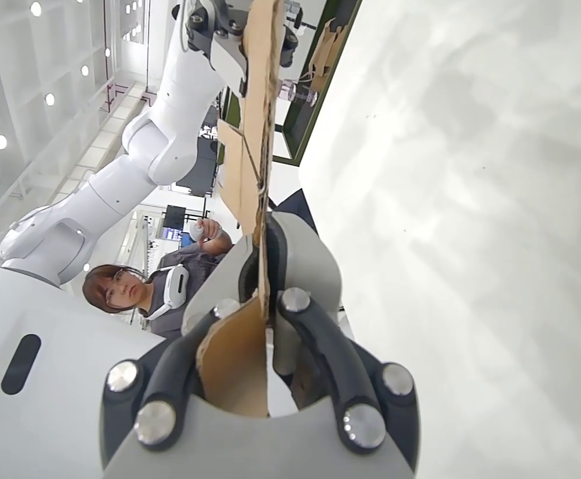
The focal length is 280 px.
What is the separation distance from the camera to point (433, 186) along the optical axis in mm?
324

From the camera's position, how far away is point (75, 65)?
15.805 feet

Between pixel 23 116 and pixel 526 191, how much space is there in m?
6.30

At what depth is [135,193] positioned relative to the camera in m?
0.49

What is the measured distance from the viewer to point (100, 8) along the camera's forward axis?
510.5 cm

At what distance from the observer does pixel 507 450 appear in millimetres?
224

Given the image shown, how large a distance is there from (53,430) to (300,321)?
396 millimetres

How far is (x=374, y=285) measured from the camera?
16.30 inches

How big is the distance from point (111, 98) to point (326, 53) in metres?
7.38

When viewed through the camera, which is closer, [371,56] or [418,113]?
[418,113]

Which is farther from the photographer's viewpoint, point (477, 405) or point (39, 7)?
point (39, 7)

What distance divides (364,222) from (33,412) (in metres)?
0.49

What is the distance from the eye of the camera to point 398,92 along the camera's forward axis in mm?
389

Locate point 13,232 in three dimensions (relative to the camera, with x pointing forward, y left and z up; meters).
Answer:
(0.429, 0.484, 0.011)

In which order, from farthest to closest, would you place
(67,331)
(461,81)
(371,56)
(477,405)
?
(371,56) > (67,331) > (461,81) > (477,405)

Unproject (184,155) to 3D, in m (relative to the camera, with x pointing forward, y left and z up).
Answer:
(0.466, 0.187, 0.150)

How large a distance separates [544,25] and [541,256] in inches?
7.62

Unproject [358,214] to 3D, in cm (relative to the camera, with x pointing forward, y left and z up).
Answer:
(46.7, -11.2, 4.4)

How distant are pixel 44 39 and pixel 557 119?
668.1 cm

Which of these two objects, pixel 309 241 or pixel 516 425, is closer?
pixel 309 241

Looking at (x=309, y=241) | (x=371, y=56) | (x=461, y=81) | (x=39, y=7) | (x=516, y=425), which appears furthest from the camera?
(x=39, y=7)

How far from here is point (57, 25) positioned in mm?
4172

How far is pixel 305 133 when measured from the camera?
3.411 ft
